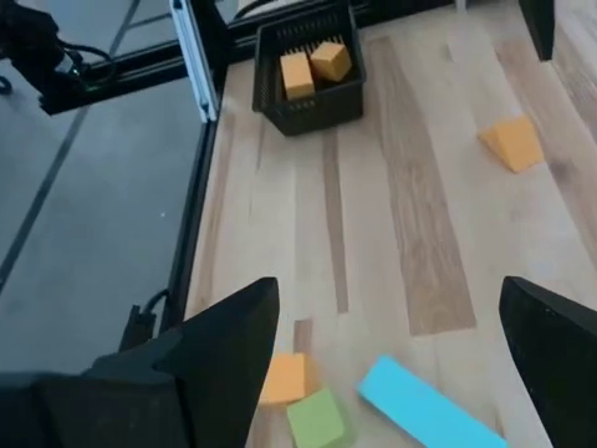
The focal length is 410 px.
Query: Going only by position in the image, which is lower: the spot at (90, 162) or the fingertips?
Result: The fingertips.
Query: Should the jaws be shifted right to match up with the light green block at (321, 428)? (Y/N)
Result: N.
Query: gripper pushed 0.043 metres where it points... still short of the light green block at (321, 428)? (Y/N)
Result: Y.
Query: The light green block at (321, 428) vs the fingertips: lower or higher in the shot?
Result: Lower.
